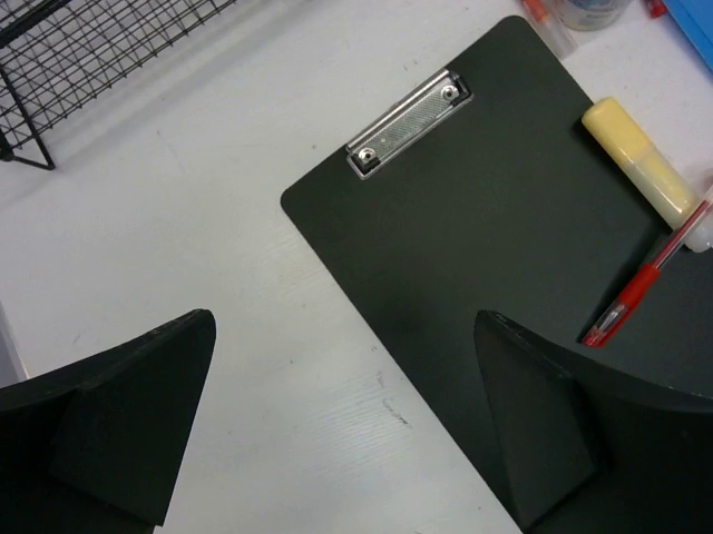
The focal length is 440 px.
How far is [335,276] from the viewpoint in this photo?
316mm

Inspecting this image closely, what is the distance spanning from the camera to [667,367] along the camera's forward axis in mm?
289

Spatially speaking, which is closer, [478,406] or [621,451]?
[621,451]

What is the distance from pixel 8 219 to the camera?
13.74 inches

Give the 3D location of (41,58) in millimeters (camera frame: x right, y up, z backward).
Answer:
(-256, 173, -347)

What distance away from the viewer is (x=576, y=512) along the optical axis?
0.083 meters

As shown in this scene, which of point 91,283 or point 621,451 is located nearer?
point 621,451

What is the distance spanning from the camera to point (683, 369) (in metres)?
0.288

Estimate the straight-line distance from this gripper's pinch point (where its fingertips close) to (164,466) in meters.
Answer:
0.068

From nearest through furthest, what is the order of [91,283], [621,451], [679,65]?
[621,451] < [679,65] < [91,283]

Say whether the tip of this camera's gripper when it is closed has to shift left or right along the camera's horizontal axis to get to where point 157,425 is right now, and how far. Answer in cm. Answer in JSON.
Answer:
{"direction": "left", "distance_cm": 4.6}

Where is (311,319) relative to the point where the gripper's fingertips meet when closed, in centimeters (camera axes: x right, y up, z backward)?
(-2.9, -1.8, -16.9)

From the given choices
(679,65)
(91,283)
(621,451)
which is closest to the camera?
(621,451)

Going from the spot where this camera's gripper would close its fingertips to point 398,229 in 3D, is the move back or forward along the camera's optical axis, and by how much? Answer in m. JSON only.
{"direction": "forward", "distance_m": 0.162}

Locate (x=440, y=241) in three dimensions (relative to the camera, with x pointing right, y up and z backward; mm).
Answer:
(57, 22, -308)

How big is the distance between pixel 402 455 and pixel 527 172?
0.218m

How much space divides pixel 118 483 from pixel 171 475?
0.027 m

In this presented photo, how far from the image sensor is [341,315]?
0.316 meters

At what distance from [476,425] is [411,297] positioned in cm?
10.0

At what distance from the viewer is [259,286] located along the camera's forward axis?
0.324m

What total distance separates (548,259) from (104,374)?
280 millimetres

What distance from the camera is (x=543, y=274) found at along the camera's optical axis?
299 millimetres

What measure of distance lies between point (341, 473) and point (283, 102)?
27.6 centimetres

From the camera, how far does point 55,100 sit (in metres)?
0.345

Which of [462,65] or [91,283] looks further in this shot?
[91,283]

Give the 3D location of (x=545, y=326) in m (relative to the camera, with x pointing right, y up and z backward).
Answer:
(0.128, -0.037, -0.299)
